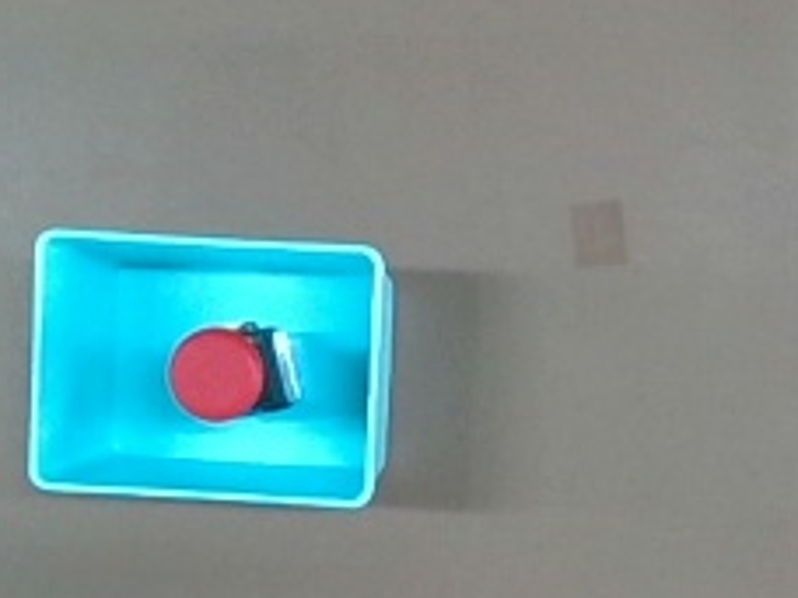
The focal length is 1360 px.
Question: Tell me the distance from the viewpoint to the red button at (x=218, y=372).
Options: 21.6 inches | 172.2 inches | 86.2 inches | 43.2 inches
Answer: 21.6 inches

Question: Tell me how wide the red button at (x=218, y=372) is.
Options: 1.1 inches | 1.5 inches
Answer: 1.5 inches

